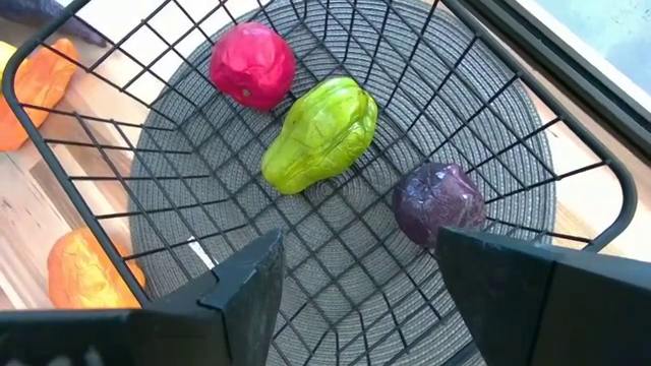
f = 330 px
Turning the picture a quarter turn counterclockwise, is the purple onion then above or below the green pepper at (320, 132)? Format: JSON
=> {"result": "above"}
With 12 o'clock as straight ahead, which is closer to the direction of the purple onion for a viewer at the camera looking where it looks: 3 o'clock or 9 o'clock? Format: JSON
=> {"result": "3 o'clock"}
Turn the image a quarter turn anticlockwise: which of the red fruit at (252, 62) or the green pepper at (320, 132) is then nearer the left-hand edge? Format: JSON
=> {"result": "the red fruit"}
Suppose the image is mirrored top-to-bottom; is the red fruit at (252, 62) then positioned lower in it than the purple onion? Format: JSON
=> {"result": "yes"}
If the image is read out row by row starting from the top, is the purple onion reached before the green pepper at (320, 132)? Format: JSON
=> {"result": "no"}
